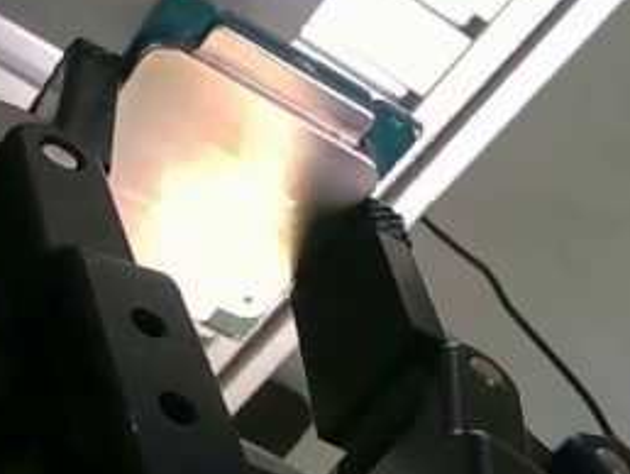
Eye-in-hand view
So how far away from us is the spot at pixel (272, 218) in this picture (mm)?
150 millimetres

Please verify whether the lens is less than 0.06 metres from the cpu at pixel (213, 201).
No

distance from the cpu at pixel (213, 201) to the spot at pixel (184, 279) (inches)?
0.6 inches

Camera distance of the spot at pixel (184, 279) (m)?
0.155 metres

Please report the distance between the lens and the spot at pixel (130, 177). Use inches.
5.6 inches

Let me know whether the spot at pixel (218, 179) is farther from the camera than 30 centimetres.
No

